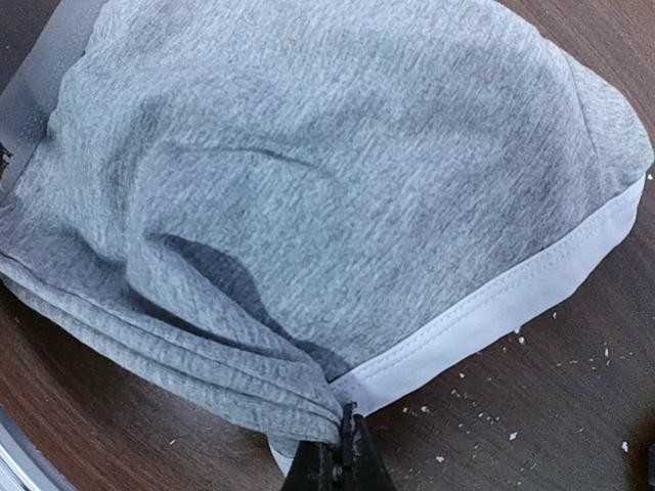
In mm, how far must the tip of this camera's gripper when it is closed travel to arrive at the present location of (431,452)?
39

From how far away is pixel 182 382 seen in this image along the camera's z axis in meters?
0.083

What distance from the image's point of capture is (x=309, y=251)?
0.302 ft

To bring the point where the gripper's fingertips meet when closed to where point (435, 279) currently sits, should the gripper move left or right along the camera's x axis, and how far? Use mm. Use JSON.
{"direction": "right", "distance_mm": 27}

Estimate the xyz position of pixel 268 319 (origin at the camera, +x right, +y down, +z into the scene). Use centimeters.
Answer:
(-1.8, 2.1, 9.4)

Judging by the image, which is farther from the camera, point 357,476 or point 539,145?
point 539,145

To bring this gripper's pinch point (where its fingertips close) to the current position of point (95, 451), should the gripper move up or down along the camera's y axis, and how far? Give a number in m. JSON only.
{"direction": "down", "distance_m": 0.032}

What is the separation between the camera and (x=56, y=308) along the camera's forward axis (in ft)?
0.276

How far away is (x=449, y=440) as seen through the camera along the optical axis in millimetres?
103

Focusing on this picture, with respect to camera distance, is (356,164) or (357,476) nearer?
(357,476)

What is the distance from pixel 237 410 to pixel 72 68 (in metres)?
0.127

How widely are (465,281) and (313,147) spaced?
55 mm

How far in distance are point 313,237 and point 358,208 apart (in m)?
0.014

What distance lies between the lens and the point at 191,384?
8.3cm

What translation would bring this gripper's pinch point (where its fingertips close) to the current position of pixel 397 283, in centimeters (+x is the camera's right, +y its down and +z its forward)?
(1.6, -4.4, 0.0)

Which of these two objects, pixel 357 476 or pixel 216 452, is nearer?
pixel 357 476

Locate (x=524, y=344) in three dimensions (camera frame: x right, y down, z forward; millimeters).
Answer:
(65, 34, 103)

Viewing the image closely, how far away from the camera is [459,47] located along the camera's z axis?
81 mm

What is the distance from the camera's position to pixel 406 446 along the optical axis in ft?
0.338

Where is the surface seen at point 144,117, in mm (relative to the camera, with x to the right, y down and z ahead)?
(-54, -36, 85)

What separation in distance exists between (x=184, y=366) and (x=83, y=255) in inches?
1.98

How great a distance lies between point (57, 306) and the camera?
84mm

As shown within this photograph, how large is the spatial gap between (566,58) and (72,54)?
174 millimetres

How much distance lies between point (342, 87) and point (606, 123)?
0.089 m

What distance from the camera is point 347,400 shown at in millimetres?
94
